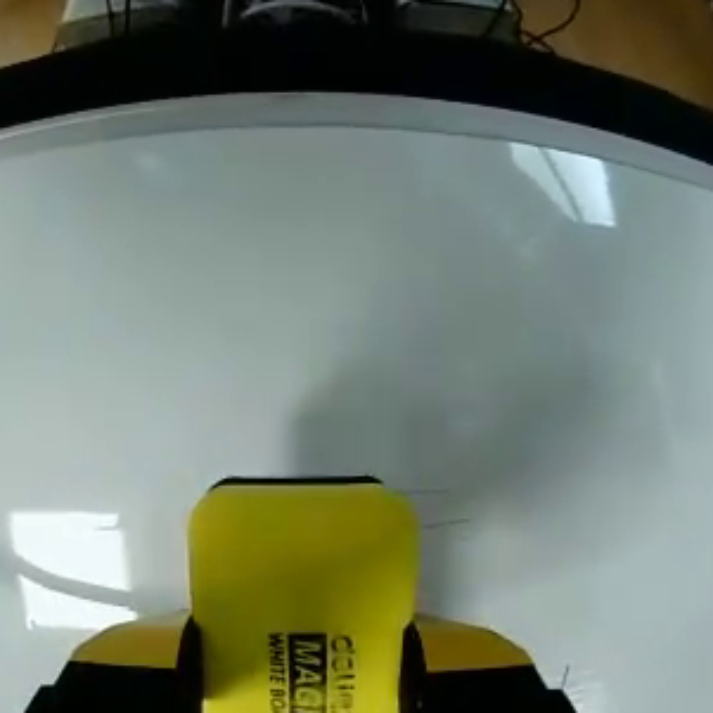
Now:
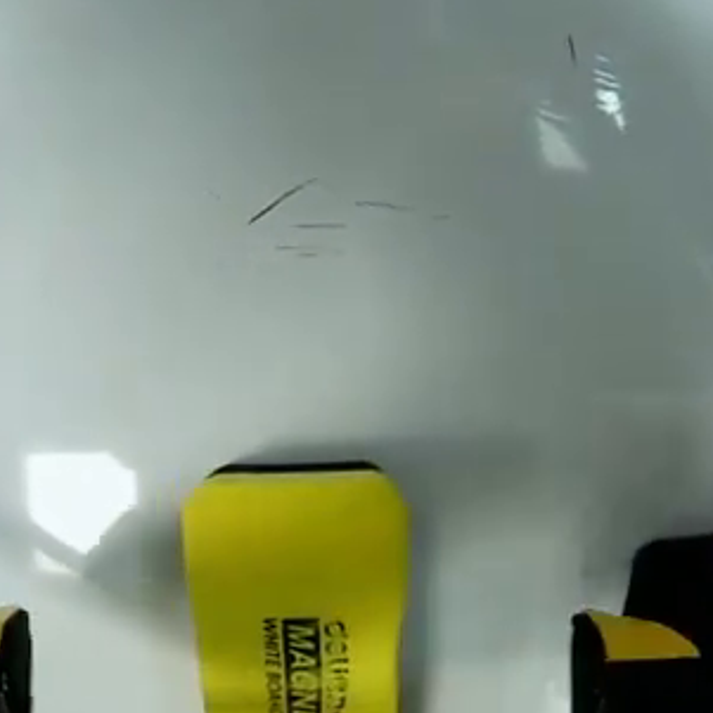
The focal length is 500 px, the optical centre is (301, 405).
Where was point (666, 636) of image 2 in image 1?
on the gripper
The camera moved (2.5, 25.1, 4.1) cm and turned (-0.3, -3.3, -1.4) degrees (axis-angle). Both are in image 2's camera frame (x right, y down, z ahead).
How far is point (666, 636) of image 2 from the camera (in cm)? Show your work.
Same point in image 1: it moves with the camera, so can't triangulate
Depth ≈ 6.8 cm
